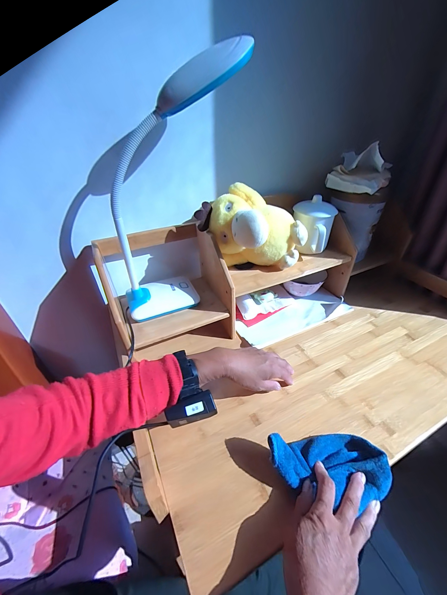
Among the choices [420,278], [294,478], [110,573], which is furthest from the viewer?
[420,278]

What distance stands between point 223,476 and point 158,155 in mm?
533

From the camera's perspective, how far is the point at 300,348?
0.53 metres

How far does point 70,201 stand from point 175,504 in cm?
51.0

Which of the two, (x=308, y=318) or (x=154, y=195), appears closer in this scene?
(x=154, y=195)

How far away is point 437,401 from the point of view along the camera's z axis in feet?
1.42

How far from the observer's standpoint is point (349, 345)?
53.4 cm

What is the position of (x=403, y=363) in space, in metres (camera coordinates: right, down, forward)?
(0.366, 0.134, 0.495)

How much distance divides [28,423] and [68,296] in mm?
343

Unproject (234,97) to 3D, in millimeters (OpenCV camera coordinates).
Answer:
(18, -330, 400)

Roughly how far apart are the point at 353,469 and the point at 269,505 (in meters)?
0.13

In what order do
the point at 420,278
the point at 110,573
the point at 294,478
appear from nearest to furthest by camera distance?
the point at 294,478 < the point at 110,573 < the point at 420,278

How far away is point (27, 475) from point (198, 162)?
57.3 cm

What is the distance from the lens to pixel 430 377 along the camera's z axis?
1.541 ft

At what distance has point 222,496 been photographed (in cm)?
32.7

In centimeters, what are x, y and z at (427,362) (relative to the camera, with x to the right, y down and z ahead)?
(41.9, 13.3, 50.0)

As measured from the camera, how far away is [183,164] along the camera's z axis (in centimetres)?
49.8

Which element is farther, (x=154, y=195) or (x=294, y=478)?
(x=154, y=195)

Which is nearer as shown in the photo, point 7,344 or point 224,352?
point 224,352

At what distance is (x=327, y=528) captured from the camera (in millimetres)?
267

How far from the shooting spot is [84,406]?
0.31 metres

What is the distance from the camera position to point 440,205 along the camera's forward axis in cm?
62.8

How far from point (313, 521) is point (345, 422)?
0.560ft
